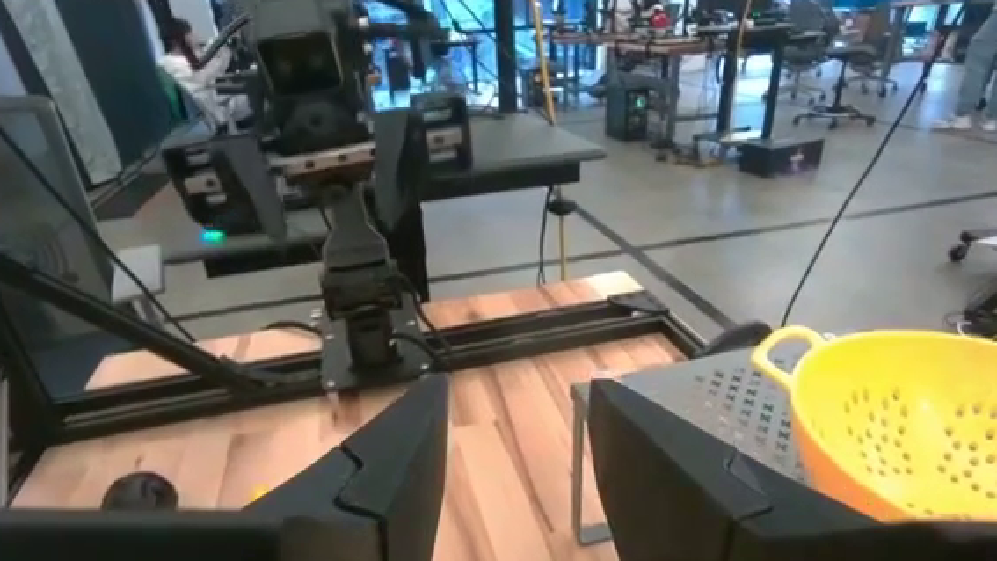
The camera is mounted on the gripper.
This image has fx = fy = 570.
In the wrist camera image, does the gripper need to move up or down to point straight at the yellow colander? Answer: Down.
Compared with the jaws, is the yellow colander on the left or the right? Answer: Right.
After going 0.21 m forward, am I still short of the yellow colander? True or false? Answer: False.
